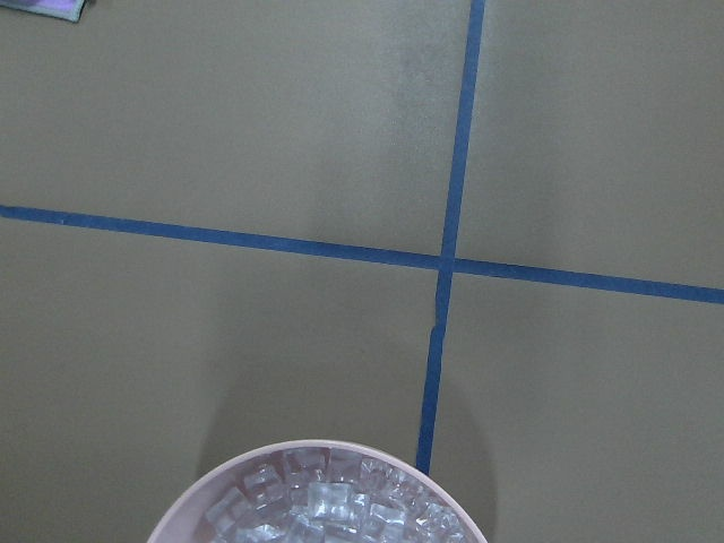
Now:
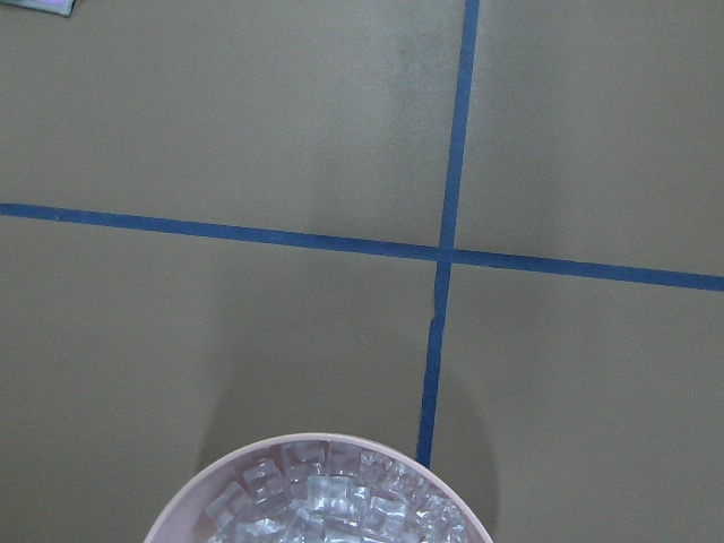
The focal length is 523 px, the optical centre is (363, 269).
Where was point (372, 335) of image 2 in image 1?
[373, 342]
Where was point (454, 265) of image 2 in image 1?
[455, 274]
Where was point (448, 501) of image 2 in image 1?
[447, 509]
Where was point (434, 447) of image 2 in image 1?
[434, 454]
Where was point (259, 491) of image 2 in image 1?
[259, 497]
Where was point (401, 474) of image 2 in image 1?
[400, 481]
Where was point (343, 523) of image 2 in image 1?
[342, 529]
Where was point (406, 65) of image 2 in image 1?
[410, 75]
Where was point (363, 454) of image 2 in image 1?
[364, 461]
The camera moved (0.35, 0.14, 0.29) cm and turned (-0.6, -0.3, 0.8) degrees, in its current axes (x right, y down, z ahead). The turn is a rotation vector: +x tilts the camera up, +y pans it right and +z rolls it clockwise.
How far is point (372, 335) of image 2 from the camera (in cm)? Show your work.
In image 1: (373, 342)
Lens distortion: small
Without the rotation = (373, 342) rotated by (0.6, 0.3, -0.8) degrees = (377, 336)
Shift in x = 377 - 372 = 5 px, too small to triangulate
Depth by eye ~ 36.8 cm
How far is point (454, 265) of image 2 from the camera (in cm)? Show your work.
In image 1: (455, 274)
Lens distortion: small
Without the rotation = (455, 274) rotated by (0.6, 0.3, -0.8) degrees = (458, 267)
Shift in x = 458 - 454 = 4 px, too small to triangulate
Depth by eye ~ 36.8 cm
